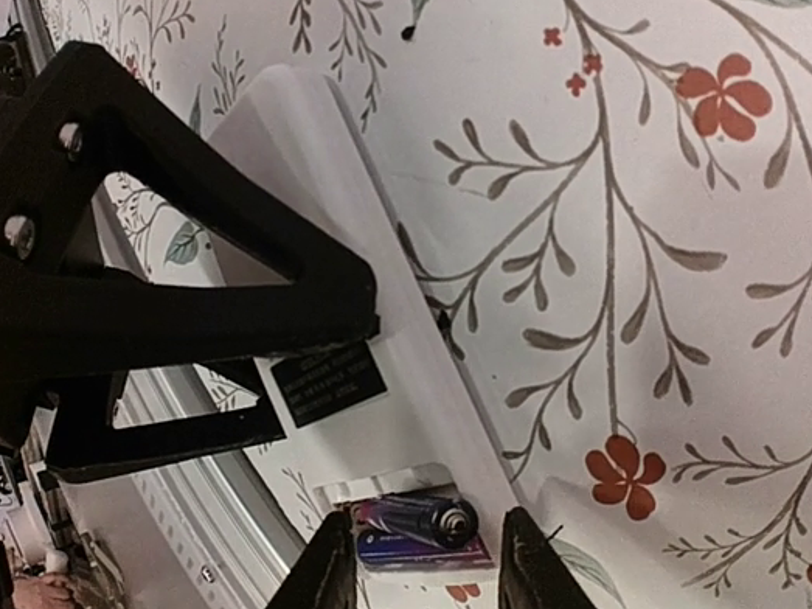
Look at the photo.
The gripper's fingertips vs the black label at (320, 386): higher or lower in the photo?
Lower.

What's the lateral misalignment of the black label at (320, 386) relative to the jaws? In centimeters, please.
Left by 2.4cm.

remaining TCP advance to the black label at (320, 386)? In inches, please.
~1.3in.

